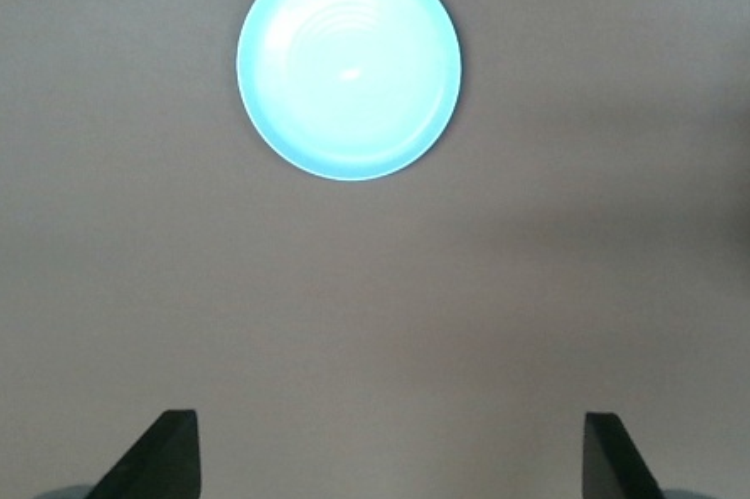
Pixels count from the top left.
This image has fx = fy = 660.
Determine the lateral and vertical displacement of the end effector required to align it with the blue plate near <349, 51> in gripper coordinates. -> left 5.9 centimetres, up 15.5 centimetres
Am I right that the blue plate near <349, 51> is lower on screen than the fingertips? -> no
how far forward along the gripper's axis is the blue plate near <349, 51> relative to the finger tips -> 40.1 centimetres
